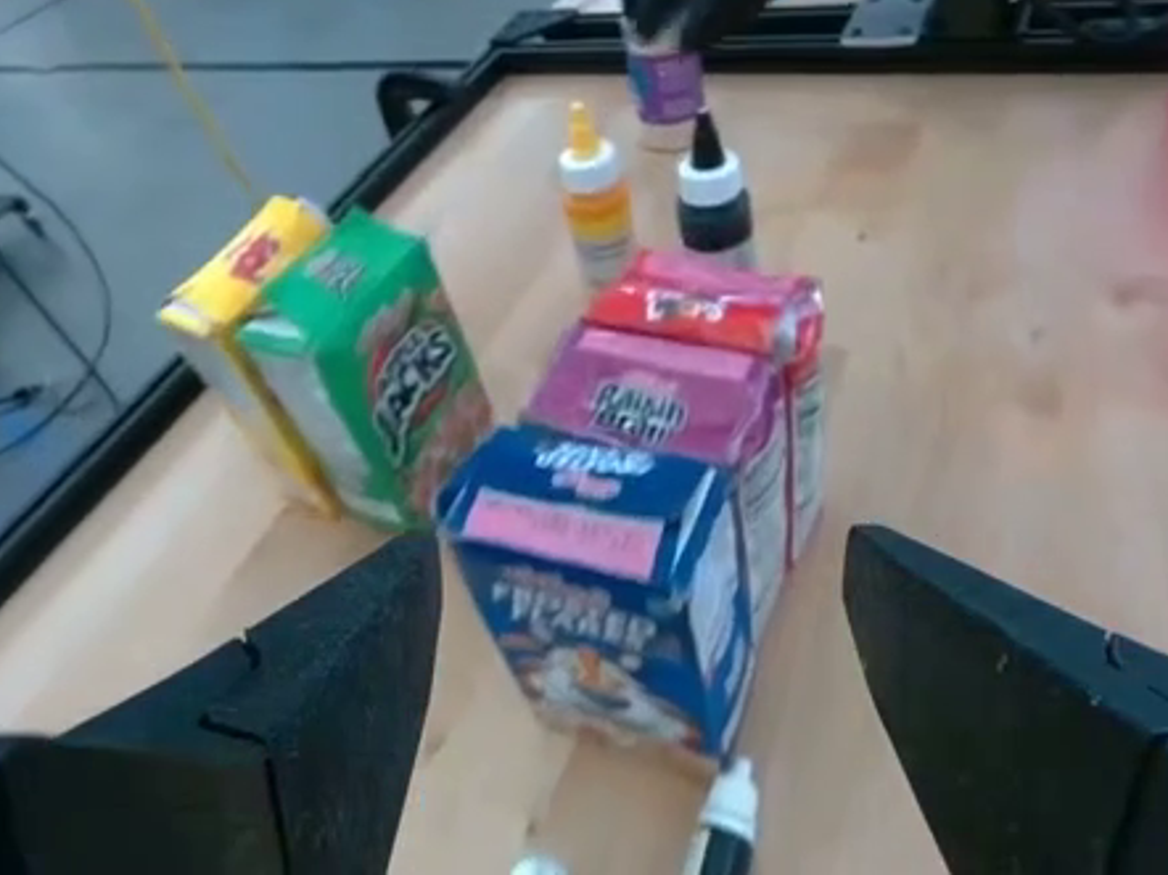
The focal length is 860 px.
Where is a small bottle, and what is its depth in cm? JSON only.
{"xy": [714, 202], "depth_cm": 37.7}
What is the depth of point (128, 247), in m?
2.601
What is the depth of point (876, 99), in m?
0.565
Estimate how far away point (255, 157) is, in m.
2.858
